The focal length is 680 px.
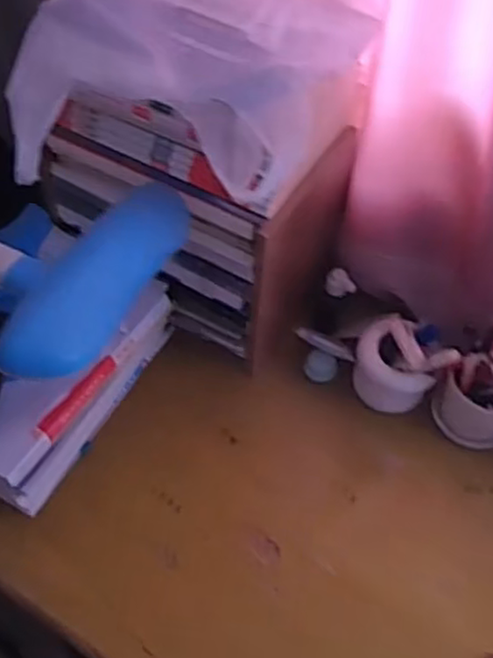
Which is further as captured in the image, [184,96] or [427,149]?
[427,149]

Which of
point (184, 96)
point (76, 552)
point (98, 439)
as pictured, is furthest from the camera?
point (98, 439)

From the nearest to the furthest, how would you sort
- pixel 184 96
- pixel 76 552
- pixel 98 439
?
1. pixel 184 96
2. pixel 76 552
3. pixel 98 439

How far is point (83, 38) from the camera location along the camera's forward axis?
2.222ft

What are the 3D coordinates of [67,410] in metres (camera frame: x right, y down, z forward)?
(-0.198, 0.090, 0.742)

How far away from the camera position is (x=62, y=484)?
799mm

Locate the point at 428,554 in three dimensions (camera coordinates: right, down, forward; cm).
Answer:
(20.7, 25.7, 78.4)

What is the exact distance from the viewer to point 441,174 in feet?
2.546

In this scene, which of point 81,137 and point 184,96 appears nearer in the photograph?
point 184,96

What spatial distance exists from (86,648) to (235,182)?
50.8cm

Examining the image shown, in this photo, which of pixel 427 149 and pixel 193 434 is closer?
pixel 427 149

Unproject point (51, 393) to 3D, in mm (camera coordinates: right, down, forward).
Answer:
(-213, 71, 731)

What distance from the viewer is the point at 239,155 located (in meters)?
0.617

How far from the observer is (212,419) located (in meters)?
0.872

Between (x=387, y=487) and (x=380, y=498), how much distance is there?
0.055 ft

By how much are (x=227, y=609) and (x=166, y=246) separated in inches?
15.87

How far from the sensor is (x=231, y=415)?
877 mm

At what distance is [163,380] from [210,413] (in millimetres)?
78

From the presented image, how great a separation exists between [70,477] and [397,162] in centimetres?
53.1

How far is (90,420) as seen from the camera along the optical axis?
80.8 cm

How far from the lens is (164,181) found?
73.0 cm

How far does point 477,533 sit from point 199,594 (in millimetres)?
328

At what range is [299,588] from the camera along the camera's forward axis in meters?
0.760
